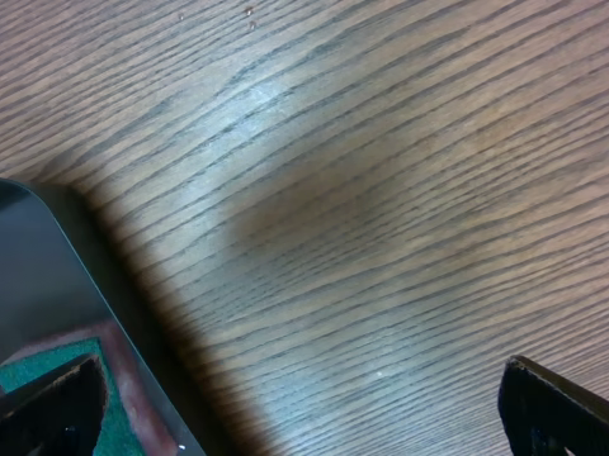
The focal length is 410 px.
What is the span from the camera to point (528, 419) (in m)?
0.084

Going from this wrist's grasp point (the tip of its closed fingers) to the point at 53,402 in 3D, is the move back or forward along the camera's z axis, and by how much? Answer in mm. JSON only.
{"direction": "back", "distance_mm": 19}

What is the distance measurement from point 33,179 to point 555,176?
27.1 cm

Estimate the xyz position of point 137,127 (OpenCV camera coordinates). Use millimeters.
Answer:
(-83, -50, 204)

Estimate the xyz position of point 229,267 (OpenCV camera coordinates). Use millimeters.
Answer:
(-41, 22, 222)

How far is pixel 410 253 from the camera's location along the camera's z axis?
0.222m

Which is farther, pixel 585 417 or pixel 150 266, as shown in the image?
pixel 150 266

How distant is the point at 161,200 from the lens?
0.213 meters

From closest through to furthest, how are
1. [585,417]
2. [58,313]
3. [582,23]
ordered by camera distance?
[585,417] < [582,23] < [58,313]

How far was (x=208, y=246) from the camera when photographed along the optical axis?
219 mm

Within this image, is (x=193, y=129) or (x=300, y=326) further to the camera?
(x=300, y=326)

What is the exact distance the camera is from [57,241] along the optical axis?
0.212m

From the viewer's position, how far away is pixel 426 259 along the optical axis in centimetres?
22.3

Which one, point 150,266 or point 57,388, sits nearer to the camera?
point 57,388

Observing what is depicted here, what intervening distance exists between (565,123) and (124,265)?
0.791 feet

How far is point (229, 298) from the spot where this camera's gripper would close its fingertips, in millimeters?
136

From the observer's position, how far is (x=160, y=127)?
205 mm

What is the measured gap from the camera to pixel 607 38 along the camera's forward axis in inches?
7.91

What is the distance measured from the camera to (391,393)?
240 mm

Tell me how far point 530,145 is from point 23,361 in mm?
282

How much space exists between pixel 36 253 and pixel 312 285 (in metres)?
0.147

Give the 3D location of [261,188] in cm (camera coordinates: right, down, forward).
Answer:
(-2.2, -2.1, 21.2)

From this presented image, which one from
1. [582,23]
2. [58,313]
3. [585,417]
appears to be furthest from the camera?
[58,313]

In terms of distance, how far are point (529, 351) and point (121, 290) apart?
0.748 ft

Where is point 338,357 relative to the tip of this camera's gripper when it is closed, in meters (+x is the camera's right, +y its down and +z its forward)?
(0.020, 0.040, 0.140)

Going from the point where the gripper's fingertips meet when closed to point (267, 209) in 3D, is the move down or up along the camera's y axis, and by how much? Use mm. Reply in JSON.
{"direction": "up", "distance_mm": 44}

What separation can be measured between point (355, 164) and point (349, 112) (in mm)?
26
